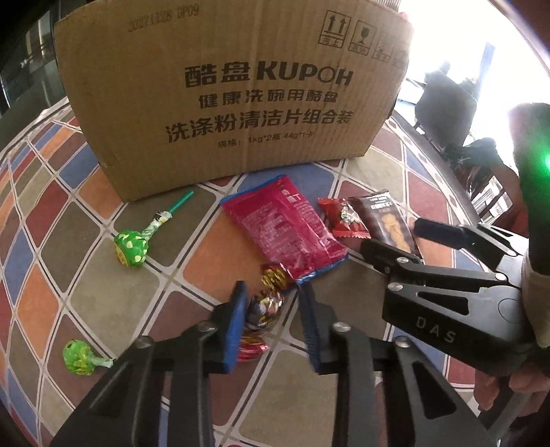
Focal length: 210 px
Query: How far does the foil-wrapped candy at (263, 309) lie from the point of view of this shot in m?
Result: roughly 0.108 meters
Query: Of the surface at (132, 298) and the surface at (396, 203), is the latter farther from the camera? True or false?
Result: true
Query: How far is the surface at (225, 131) from the foil-wrapped candy at (263, 309) in m?
Result: roughly 0.109 meters
Query: Depth to the surface at (261, 176), please. I need it in m.
Result: roughly 0.171 meters
Query: How far is the surface at (132, 298) away from the surface at (396, 203) in m?
Result: roughly 0.237 meters
